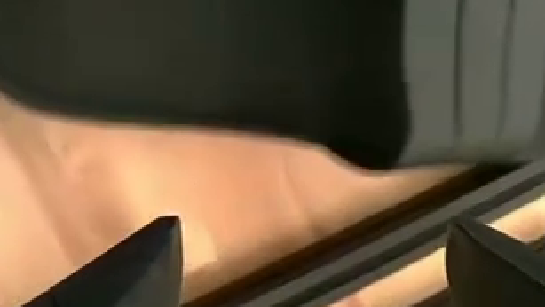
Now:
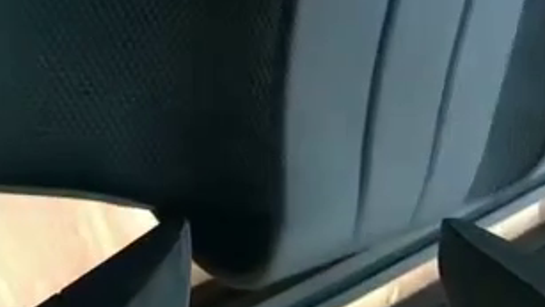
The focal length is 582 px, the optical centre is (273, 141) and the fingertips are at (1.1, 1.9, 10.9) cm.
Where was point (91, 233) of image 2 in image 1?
[275, 181]
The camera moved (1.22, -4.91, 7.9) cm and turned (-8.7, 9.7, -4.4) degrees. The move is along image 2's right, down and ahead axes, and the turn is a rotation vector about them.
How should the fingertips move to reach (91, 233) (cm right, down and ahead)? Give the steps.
Match in image 1: (275, 181)
Lens distortion: small
Corrected for the turn = (275, 181) rotated by (8.7, -9.7, 4.4) degrees = (176, 88)
Disparity in y = 88 − 233 = -145 px
Pixels from centre = 88 − 141 = -53 px
Depth = (focal length × move down − pixels from centre × move ahead) ÷ disparity = (582 × (-4.91) − (-53) × 7.9) ÷ (-145) = (-2857.62 − (-418.7)) ÷ (-145) = -2438.92 ÷ (-145) = 16.8 cm
Right of the camera = (x − centre x) × depth ÷ focal length = (91 − 273) × 16.8 ÷ 582 = -5.3 cm
Down from the camera = (y − centre y) × depth ÷ focal length = (233 − 141) × 16.8 ÷ 582 = 2.7 cm
Offset = (right, down, depth) − fingertips = (-5.3, 2.7, 16.8) − (1.1, 1.9, 10.9) = (-6.4, 0.8, 5.9) cm
Would closing now pinch that exact spot? no
